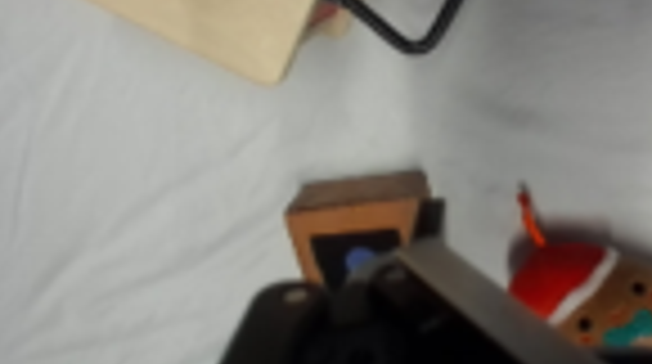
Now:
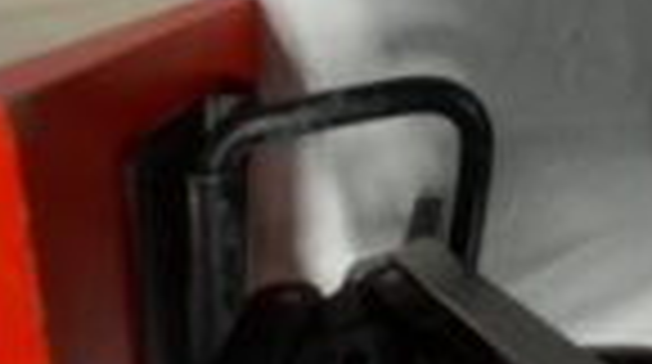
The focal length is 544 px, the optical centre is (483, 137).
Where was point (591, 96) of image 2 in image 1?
out of view
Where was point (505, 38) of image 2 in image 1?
out of view
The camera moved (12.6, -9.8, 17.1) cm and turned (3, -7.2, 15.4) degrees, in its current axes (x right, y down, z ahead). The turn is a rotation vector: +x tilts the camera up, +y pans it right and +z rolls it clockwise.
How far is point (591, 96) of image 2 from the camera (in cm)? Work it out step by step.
Same point in image 1: out of view, so can't triangulate
Estimated depth ~ 14.0 cm
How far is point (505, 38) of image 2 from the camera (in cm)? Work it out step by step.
Same point in image 1: out of view, so can't triangulate
Estimated depth ~ 13.8 cm
